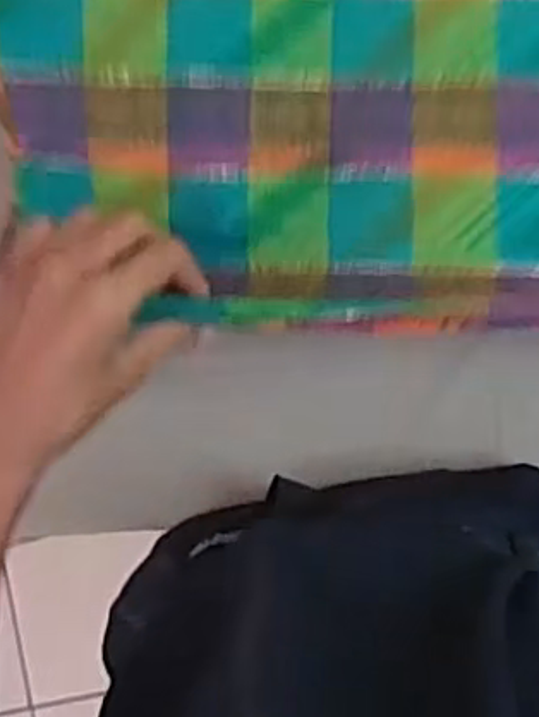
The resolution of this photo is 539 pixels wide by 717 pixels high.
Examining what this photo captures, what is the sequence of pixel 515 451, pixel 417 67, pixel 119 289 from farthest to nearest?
1. pixel 515 451
2. pixel 417 67
3. pixel 119 289

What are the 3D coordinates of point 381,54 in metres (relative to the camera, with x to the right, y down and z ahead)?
(0.058, -0.158, 0.499)

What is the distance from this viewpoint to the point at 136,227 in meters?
0.473

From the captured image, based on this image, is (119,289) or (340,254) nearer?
(119,289)

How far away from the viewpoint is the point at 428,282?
0.490m

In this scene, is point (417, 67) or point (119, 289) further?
point (417, 67)

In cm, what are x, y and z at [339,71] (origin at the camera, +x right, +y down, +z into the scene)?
(3.6, -14.9, 50.1)

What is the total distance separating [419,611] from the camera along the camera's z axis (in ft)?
1.272

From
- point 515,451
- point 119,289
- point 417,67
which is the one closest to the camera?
point 119,289

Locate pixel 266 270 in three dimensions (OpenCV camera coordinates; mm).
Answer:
(-1, -46, 509)

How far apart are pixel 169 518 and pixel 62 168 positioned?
219 mm

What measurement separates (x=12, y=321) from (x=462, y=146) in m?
0.237

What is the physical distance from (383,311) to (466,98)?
0.118 meters

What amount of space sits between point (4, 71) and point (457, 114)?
23.4 centimetres

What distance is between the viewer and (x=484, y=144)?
0.491m

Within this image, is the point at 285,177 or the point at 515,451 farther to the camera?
the point at 515,451

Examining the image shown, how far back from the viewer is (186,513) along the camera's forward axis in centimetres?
60.2

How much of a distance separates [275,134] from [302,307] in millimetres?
92

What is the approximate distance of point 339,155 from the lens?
1.643 feet

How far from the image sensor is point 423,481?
56.1cm

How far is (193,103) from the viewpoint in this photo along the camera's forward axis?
1.650ft

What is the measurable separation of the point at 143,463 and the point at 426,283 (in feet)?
0.720

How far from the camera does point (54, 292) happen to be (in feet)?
1.436
